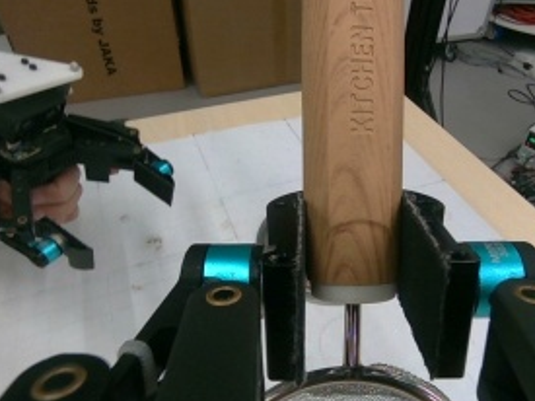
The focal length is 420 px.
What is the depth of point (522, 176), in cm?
155.5
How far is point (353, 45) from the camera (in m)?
0.10
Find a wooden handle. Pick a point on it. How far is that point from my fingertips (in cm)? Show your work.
Where the fingertips would meet: at (340, 236), depth ~ 11.2 cm
Wooden handle: at (351, 12), depth ~ 9.5 cm
Forward = object depth - fingertip depth = 9.5 - 11.2 = -1.7 cm
Right of the fingertips ~ 0.1 cm
Down from the fingertips ~ -5.2 cm
Total distance = sqrt(forward**2 + right**2 + down**2) = sqrt((-1.7)**2 + 0.1**2 + (-5.2)**2) = 5.5 cm
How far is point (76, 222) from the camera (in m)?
0.44
